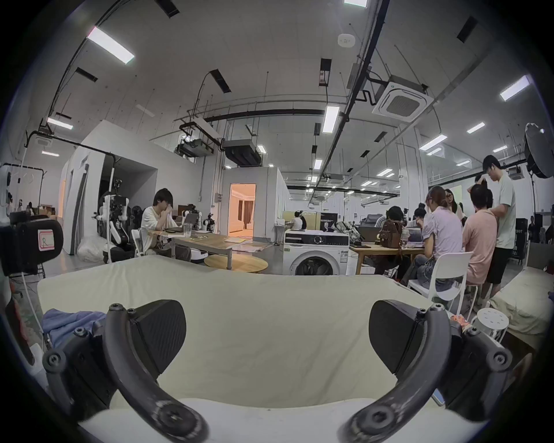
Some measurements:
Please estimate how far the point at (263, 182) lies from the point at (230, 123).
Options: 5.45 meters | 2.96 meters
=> 2.96 meters
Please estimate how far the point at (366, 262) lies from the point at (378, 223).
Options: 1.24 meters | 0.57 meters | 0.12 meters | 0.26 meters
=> 0.57 meters
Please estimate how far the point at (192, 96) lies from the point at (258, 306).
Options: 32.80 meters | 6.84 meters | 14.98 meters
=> 6.84 meters
